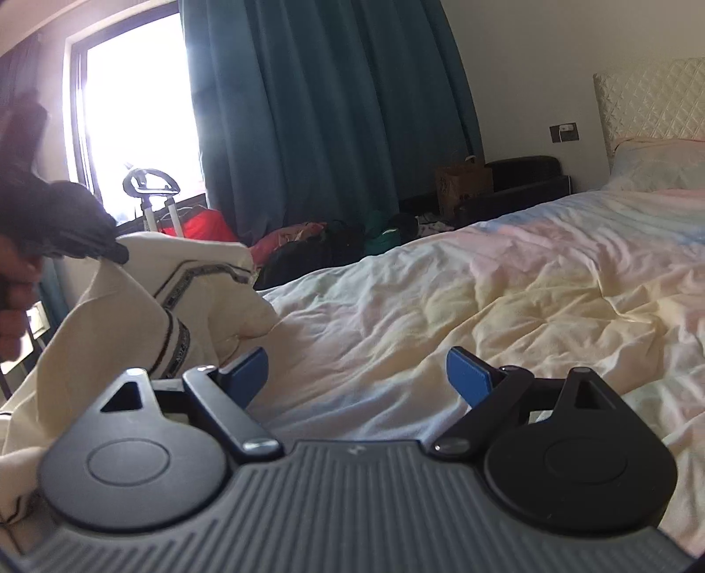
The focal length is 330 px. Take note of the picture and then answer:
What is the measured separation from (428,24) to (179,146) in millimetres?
1650

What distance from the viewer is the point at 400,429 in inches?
9.34

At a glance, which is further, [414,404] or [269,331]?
[269,331]

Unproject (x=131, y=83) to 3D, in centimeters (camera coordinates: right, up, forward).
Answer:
(-133.5, 112.2, 132.2)

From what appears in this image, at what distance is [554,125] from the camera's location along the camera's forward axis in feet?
4.157

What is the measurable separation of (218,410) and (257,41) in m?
1.879

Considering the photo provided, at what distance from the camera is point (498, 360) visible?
288mm

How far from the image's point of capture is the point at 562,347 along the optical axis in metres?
0.274

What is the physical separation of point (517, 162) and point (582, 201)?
2.939 feet

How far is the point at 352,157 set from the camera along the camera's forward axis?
1601mm

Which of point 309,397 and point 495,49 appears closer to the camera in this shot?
point 309,397

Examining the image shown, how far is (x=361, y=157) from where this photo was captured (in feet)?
5.363

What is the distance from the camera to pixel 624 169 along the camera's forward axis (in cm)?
78.1

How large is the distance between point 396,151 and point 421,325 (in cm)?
150.2

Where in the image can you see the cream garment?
(131, 318)

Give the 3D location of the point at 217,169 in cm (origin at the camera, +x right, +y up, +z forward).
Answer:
(-68.6, 51.5, 142.7)

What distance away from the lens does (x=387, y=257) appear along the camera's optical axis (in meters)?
0.638

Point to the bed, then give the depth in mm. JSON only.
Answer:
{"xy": [484, 287], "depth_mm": 443}

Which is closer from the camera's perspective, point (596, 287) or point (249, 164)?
point (596, 287)
